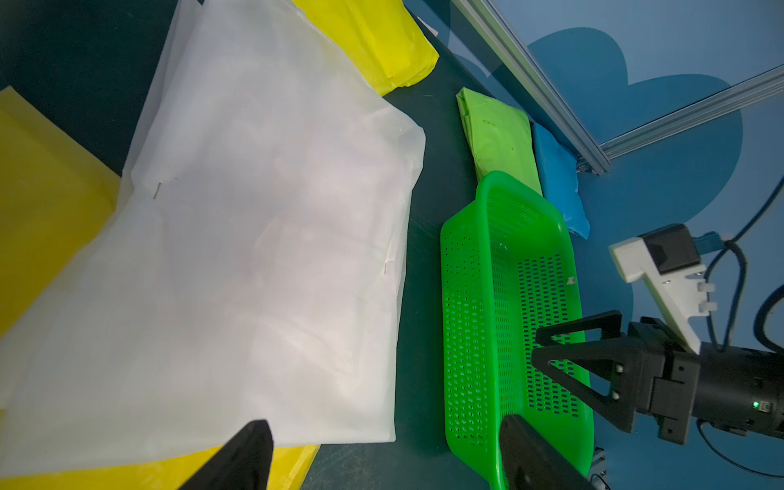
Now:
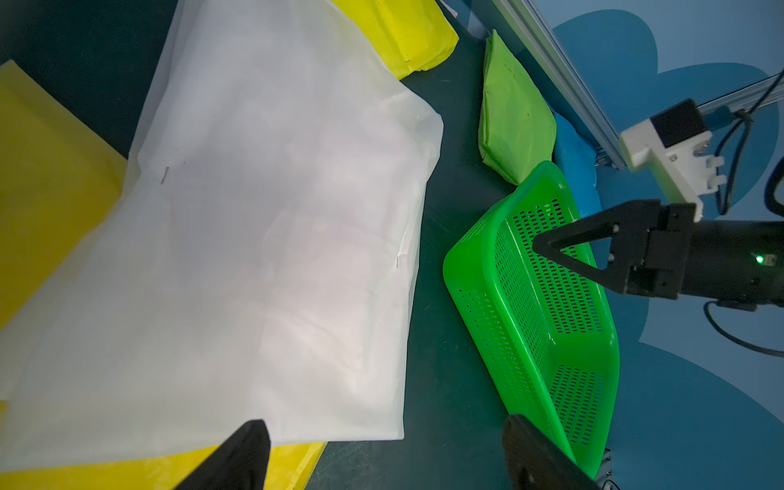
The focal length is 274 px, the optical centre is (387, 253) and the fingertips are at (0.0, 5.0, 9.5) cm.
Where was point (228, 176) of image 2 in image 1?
[219, 190]
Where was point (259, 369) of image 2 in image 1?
[251, 374]
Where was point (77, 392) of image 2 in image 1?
[74, 399]
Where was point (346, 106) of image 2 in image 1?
[331, 122]
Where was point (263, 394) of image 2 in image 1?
[255, 399]
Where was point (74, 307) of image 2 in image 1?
[70, 317]
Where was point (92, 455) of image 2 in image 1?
[89, 460]
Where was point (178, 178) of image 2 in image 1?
[170, 193]
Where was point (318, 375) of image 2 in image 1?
[309, 379]
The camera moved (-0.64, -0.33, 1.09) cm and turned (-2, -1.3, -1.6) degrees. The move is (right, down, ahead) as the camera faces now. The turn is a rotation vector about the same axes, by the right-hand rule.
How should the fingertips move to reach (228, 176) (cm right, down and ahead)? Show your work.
In image 1: (219, 190)
Lens distortion: small
Without the rotation = (219, 190) rotated by (2, 1.3, 1.6) degrees = (228, 176)
Shift in x = 228 - 228 = 0 px, too small to triangulate
Estimated depth ~ 18.5 cm
Right of the camera ~ -10.7 cm
Down from the camera ~ -4.9 cm
Offset = (right, down, depth) - fingertips = (-10.7, -4.9, 18.5) - (0.0, 5.0, 9.5) = (-10.7, -9.9, 9.0) cm
Is that point where the fingertips would close? no
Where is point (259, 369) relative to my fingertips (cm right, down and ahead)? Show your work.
In image 1: (251, 374)
Lens distortion: small
Without the rotation = (251, 374) rotated by (2, 1.3, 1.6) degrees = (257, 358)
Shift in y = 358 - 369 = -11 px
Pixels from centre = 358 - 253 = 105 px
Depth = (focal length * move down - pixels from centre * move ahead) / shift = (274 * (-0.33) - 105 * 1.09) / (-11) = (-90.42 - 114.45) / (-11) = -204.87 / (-11) = 18.6 cm
Right of the camera ~ -8.6 cm
Down from the camera ~ 7.3 cm
Offset = (right, down, depth) - fingertips = (-8.6, 7.3, 18.6) - (0.0, 5.0, 9.5) = (-8.6, 2.3, 9.1) cm
Is that point where the fingertips would close? no
